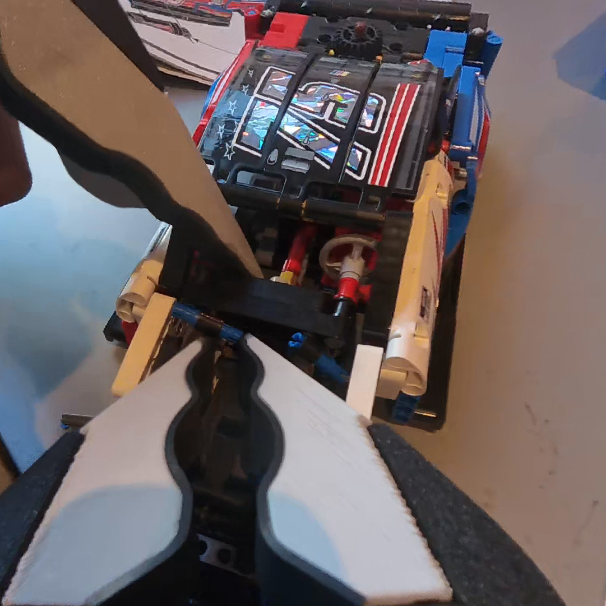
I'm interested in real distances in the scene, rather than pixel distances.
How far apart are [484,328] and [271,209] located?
113 millimetres

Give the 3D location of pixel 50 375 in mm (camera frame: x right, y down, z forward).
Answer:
(-111, 32, 179)

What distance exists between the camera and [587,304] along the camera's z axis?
223 mm

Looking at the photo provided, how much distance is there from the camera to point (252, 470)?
5.02 inches

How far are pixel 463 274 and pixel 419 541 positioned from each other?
173 millimetres

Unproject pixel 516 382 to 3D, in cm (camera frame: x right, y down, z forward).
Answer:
(8.4, 3.6, 19.7)

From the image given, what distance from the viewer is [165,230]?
0.18 metres

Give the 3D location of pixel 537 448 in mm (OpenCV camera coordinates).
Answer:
(87, 58, 181)

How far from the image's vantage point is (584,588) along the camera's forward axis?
15.3 centimetres

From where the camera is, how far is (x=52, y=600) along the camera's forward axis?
5.1 centimetres

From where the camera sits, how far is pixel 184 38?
301 mm

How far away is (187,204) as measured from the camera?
13.4 cm

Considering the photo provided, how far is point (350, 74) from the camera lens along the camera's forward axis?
0.19m

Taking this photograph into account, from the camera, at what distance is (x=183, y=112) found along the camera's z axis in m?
0.28
